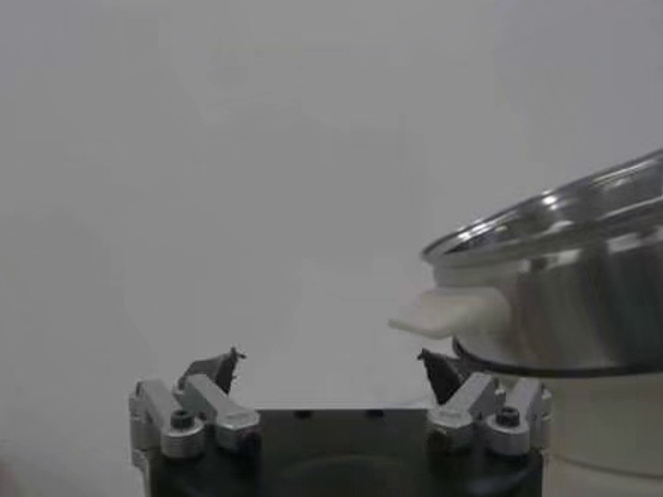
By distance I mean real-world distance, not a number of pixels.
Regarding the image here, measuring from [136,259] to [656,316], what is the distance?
1.946ft

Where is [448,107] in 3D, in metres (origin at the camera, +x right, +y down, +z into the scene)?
(0.158, -0.192, 0.679)

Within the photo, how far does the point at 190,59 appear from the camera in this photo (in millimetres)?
645

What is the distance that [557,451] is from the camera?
0.886 feet

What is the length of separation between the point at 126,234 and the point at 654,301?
60.1 centimetres

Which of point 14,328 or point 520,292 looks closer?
point 520,292

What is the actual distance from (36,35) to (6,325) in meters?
0.389

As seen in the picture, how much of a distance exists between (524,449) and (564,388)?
11.2cm

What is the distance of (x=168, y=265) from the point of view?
2.148 feet

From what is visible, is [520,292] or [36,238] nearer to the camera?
[520,292]

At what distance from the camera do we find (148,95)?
2.104 ft

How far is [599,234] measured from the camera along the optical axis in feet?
0.705

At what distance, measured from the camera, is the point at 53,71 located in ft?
2.059

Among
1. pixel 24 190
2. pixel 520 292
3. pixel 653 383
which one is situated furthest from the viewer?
pixel 24 190

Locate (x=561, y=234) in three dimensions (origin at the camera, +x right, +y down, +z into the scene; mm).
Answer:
(103, -6, 225)

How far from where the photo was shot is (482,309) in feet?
0.862

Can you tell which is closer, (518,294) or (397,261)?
(518,294)

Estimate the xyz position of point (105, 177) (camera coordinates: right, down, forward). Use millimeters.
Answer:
(-303, -95, 641)

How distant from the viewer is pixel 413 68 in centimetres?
67.2

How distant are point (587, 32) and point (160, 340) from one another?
2.370 ft

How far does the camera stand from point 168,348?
0.660 m

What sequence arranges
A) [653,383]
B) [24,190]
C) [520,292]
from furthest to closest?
[24,190] > [520,292] > [653,383]

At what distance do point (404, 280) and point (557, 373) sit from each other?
17.35 inches
